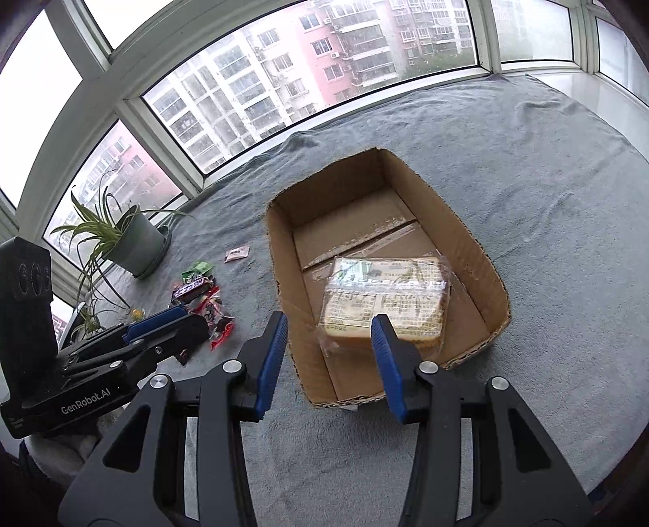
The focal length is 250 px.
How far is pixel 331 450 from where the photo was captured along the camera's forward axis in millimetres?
181

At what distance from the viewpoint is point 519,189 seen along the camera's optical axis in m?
0.252

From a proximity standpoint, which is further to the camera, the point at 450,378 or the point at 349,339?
the point at 349,339

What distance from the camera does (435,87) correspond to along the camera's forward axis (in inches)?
18.85

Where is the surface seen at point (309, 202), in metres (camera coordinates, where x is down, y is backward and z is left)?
(-0.073, -0.333, 0.022)

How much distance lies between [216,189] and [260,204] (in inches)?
7.69

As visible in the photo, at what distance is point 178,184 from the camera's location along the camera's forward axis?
510 millimetres

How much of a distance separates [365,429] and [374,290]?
129 millimetres

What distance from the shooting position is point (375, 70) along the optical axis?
473 mm

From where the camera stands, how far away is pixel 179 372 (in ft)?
0.958

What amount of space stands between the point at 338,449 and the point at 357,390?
0.062 meters

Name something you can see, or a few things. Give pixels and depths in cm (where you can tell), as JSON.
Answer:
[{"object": "window", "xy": [284, 81]}, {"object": "potted plant", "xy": [134, 239], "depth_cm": 41.8}]

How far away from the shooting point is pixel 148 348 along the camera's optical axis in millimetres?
101

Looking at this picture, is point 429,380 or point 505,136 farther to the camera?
point 505,136

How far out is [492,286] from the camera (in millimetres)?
168

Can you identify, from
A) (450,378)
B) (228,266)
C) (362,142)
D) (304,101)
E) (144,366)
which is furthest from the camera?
(304,101)

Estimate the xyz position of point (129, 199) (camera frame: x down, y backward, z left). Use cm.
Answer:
(-16.2, -53.7, 55.9)

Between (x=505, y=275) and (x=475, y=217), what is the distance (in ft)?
0.275
